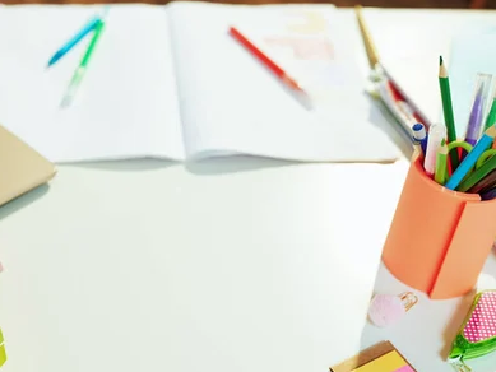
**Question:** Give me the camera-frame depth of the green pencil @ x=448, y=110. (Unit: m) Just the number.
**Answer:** 0.929

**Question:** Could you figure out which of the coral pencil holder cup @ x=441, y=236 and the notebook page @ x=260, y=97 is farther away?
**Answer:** notebook page

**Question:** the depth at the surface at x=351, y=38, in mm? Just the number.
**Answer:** 1316

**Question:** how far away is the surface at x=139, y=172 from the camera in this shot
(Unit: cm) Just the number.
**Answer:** 111.7

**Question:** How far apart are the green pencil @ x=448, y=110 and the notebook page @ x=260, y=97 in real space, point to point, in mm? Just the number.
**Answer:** 300

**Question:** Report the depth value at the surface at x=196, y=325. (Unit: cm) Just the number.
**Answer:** 95.7

